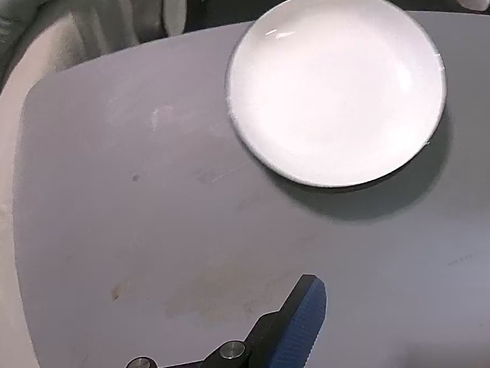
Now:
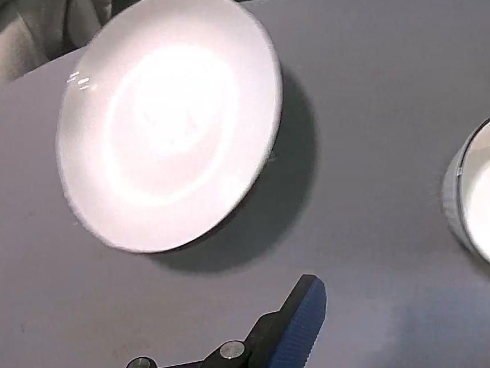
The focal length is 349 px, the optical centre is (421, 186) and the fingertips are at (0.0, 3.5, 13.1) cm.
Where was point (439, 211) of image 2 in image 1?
out of view
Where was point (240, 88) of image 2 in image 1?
[395, 79]
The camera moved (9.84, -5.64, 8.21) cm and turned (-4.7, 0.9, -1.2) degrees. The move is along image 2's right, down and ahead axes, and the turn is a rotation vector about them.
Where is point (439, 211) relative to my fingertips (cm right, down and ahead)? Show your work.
In image 1: out of view, so can't triangulate
Estimated depth ≈ 27.1 cm
Right of the camera = (x − centre x) × depth / focal length = (439 − 421) × 27.1 / 349 = 1.4 cm
Down from the camera = (y − centre y) × depth / focal length = (211 − 186) × 27.1 / 349 = 1.9 cm
Offset = (right, down, depth) − fingertips = (1.4, 1.9, 27.1) − (0.0, 3.5, 13.1) = (1.4, -1.6, 14.0) cm
If I closed now, would that point be between the fingertips? no
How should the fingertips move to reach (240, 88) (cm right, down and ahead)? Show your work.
In image 1: (395, 79)
Lens distortion: too large to triangulate
Estimated depth ≈ 21.3 cm
Right of the camera ≈ -12.6 cm
Down from the camera ≈ -6.8 cm
Offset = (right, down, depth) − fingertips = (-12.6, -6.8, 21.3) − (0.0, 3.5, 13.1) = (-12.6, -10.3, 8.2) cm
If I closed now, would that point be between the fingertips? no
